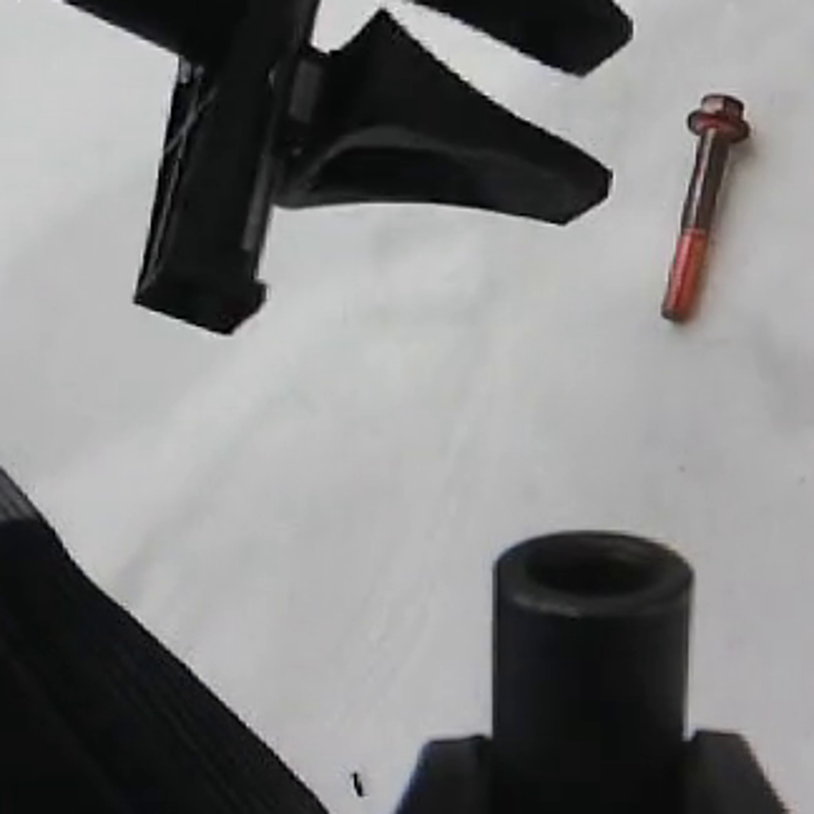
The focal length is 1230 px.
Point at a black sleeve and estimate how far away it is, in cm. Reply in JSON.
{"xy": [591, 626], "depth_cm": 10.1}
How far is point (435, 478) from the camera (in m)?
0.411
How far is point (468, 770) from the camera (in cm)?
10.7
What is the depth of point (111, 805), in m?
0.416
